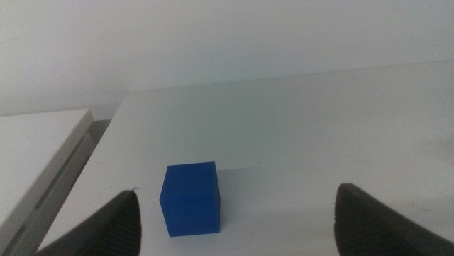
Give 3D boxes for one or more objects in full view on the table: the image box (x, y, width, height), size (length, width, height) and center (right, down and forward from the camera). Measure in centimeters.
1. blue cube: [160, 162, 60, 75]; [5.1, 4.5, 5.4]; [-3.2, 7.3, 31.8] cm

